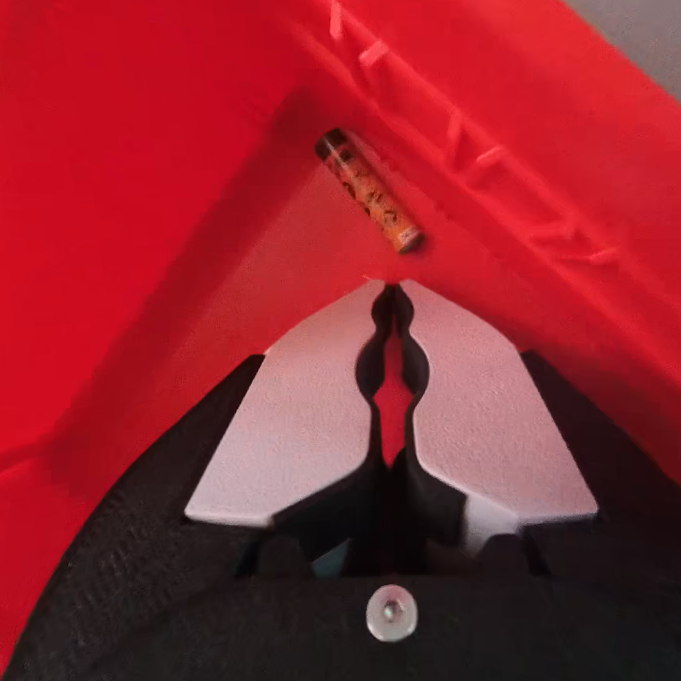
From the camera, how far is the point at (383, 427) in centimetres?

It's about 15.8 cm away.

Work out which of the red bin @ (106, 82) and the point at (129, 268) is closer to the camera.

The red bin @ (106, 82) is the nearer one.

How far does the camera sit from the point at (33, 425) in centimetres?

I'd estimate 17.0 cm.

Camera distance of the point at (459, 270) in centimetres?

That's 13.9 cm.

What's the camera depth reading for the point at (631, 495) in centimetres?

The point at (631, 495) sits about 6.2 cm away.

Which is nearer to the camera, would you say: the point at (232, 189) or the point at (314, 66)?

It's the point at (314, 66).

What's the length of the vector from the red bin @ (106, 82) to the point at (129, 268) in centimetres?

I'd say 6.2 cm.

Between the point at (631, 495) and the point at (314, 66), how far is it in centimetres?

Close to 10.8 cm.

